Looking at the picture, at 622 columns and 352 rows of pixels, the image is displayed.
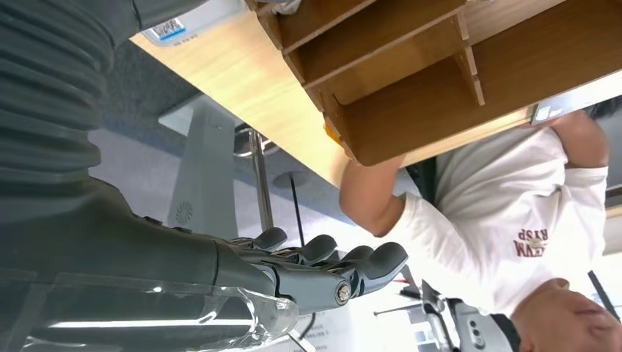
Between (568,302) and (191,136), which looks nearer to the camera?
(568,302)

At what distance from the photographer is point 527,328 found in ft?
2.17

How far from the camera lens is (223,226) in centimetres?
129.5

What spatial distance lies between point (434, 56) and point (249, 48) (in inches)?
6.71

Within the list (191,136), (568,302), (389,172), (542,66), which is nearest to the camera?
(542,66)

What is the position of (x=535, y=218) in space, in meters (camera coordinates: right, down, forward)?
(0.518, 0.089, 0.718)

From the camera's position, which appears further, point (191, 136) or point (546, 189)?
point (191, 136)

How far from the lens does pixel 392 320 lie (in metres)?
5.05

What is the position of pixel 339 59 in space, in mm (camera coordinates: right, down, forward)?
(19, -78, 202)

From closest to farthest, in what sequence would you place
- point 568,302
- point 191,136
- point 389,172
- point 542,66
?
point 542,66, point 389,172, point 568,302, point 191,136

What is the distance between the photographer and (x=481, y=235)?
695 mm

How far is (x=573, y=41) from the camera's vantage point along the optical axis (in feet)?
0.69

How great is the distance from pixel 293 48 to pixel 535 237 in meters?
0.76

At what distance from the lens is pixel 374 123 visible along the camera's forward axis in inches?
10.35

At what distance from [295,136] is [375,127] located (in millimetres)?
204

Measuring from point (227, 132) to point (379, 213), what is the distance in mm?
1133

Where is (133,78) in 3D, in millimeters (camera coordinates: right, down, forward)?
(-707, -408, 1253)

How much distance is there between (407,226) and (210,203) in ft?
2.93

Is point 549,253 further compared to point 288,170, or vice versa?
point 288,170

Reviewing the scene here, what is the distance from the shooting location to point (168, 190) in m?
2.08

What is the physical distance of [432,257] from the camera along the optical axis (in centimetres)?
63.8

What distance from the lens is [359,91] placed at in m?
0.27

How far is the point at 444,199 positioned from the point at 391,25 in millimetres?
682
